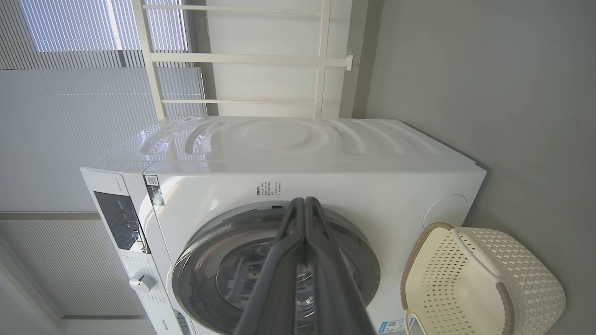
Looking through the camera, the knob at (140, 282) is about 20 inches away.
The control panel at (118, 220) has a depth from the camera of 17 inches.
The z-distance from the camera to point (472, 198) is 18 inches.
The picture puts point (150, 263) at a depth of 19 inches.
The depth of point (239, 231) is 16 inches.
The distance between the lens and point (227, 278) is 20 inches.
Of point (523, 118) and point (389, 287), the shallower in depth is point (523, 118).
The depth of point (518, 278) is 12 inches.
